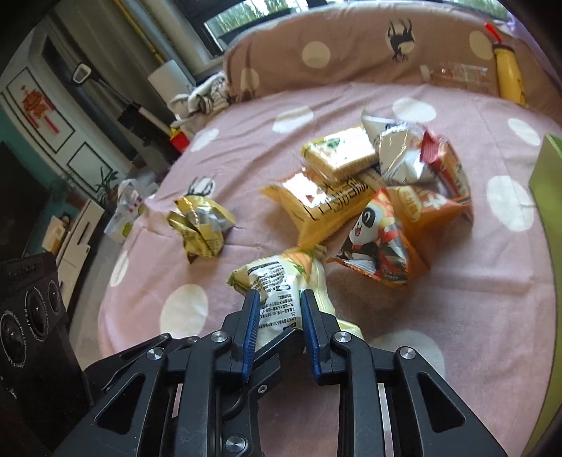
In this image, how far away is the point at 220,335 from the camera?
0.260ft

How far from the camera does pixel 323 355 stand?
7.2 centimetres

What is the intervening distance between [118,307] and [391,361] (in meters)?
0.340

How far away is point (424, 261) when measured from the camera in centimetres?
12.9

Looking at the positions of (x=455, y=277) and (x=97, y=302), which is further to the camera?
(x=97, y=302)

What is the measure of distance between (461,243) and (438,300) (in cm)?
5.3

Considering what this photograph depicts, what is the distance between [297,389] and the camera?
12.7 cm

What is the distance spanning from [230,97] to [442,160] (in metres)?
0.592

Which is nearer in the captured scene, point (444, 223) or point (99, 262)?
point (444, 223)

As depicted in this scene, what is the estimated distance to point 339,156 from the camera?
0.173m

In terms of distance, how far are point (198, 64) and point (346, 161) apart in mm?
1259

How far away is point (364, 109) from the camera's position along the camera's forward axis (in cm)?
25.8

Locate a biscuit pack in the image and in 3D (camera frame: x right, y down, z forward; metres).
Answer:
(337, 154), at (0.051, -0.075, 0.175)

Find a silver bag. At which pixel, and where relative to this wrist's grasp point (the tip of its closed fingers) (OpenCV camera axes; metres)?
(400, 154), offset (0.085, -0.098, 0.000)

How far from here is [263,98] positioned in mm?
431

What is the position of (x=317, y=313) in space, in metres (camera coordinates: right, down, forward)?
(0.018, 0.034, 0.097)

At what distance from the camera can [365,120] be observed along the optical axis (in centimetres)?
14.6

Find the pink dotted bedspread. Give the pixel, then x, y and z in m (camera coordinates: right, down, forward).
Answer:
[438, 295], at (0.114, 0.039, 0.121)

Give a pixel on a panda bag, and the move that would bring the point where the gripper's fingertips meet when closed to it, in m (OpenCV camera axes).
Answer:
(379, 242), offset (0.057, -0.036, -0.013)

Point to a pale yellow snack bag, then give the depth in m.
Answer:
(281, 295), 0.121 m

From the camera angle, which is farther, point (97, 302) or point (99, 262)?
point (99, 262)

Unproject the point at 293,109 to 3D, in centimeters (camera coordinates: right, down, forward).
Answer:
(2.5, -23.3, 33.4)
